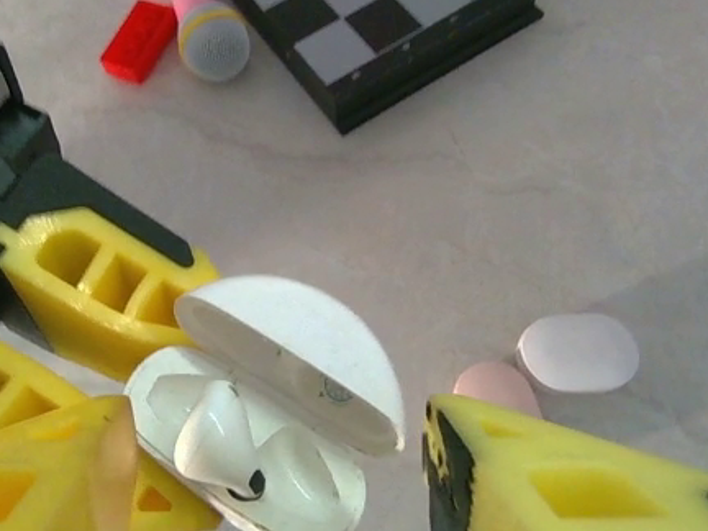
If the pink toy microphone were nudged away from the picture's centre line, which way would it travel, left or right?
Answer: Left.
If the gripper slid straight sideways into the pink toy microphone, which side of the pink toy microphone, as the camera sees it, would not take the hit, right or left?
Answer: Left.
